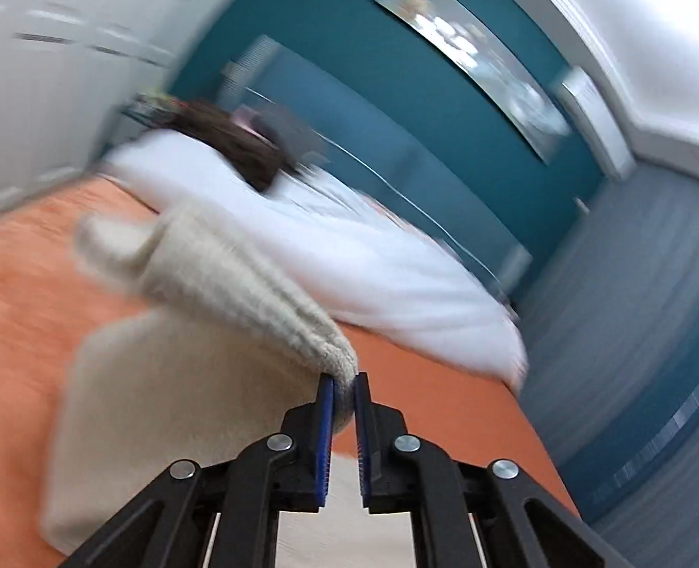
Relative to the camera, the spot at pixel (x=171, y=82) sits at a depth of 136 centimeters.
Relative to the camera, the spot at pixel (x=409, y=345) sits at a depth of 93 centimeters.
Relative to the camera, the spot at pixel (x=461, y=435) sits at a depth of 69 centimeters.
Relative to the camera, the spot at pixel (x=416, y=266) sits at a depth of 102 centimeters.
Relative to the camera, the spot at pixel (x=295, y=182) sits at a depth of 113 centimeters.
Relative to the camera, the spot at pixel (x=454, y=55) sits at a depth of 145 centimeters.
